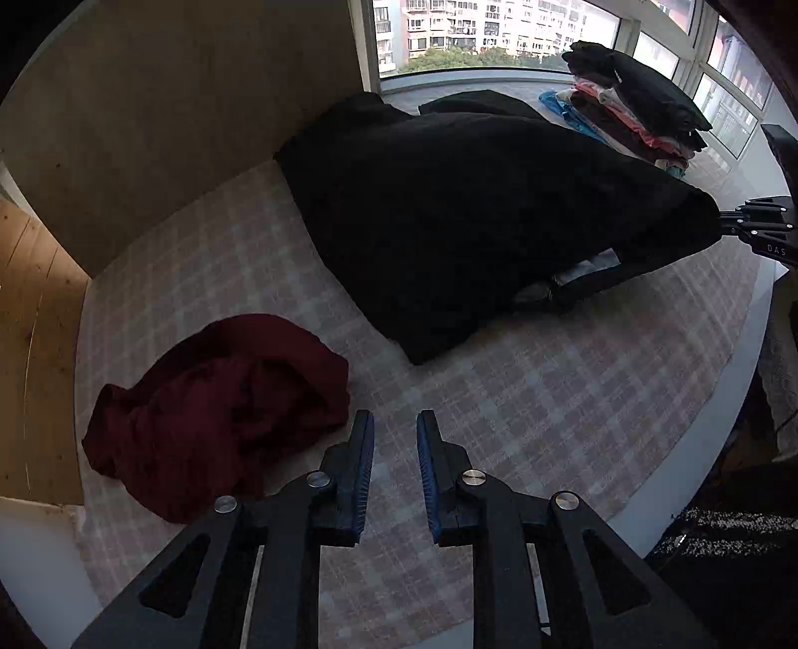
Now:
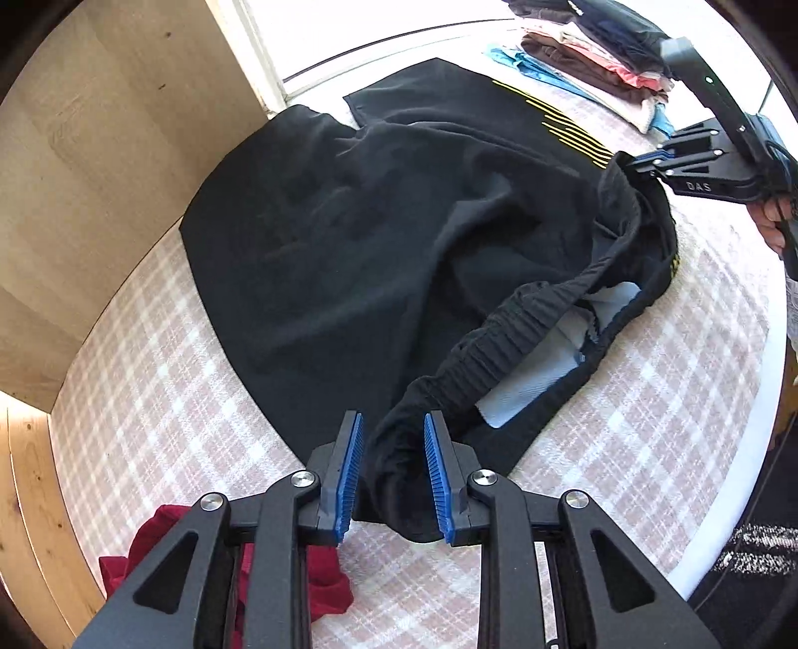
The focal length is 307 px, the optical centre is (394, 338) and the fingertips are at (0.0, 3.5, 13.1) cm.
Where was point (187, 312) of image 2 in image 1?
[275, 214]
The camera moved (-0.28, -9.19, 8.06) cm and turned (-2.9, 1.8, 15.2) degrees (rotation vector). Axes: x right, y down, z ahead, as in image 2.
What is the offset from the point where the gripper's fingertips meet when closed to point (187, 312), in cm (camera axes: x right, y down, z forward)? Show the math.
Match in image 1: (275, 214)
Lens distortion: too large to triangulate
Estimated depth ≈ 21.7 cm
Right of the camera ≈ -17.7 cm
Down from the camera ≈ -2.2 cm
From the fingertips = (right, down, depth) − fingertips = (-17.7, -2.2, 21.7) − (0.0, 3.5, 13.1) = (-17.7, -5.7, 8.6) cm
Between the fingers? no
